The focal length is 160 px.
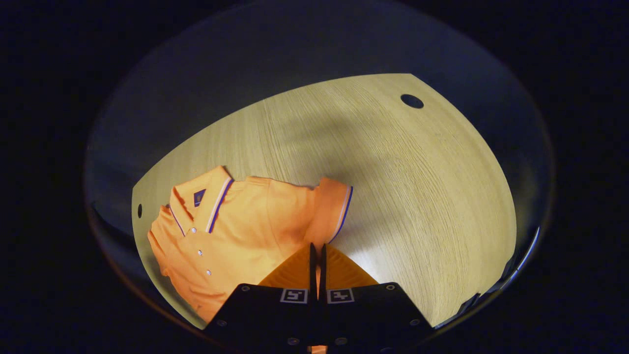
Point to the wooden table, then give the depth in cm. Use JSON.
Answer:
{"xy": [417, 172], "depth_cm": 19.5}

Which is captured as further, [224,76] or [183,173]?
[183,173]

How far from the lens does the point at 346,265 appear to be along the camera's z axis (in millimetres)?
103

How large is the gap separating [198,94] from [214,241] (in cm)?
31.1

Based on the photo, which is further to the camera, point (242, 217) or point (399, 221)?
point (242, 217)

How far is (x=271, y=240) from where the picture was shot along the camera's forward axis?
0.19 meters

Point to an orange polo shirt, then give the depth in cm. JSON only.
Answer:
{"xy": [236, 231], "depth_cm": 20.1}

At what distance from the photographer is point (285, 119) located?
0.27 meters

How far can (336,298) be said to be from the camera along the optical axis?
59 mm

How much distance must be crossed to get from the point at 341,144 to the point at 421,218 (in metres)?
0.17

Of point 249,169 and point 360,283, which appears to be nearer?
point 360,283

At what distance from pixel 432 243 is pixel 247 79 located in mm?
440

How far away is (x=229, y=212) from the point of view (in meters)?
0.21

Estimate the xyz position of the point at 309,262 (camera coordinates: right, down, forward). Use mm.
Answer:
(-5, 72, 110)

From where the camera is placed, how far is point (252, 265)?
0.18 metres

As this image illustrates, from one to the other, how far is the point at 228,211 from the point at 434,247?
308 millimetres

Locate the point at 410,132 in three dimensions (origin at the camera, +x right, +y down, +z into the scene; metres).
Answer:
(0.160, -0.094, 0.221)

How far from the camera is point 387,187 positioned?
19.6 cm

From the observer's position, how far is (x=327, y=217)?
0.541ft
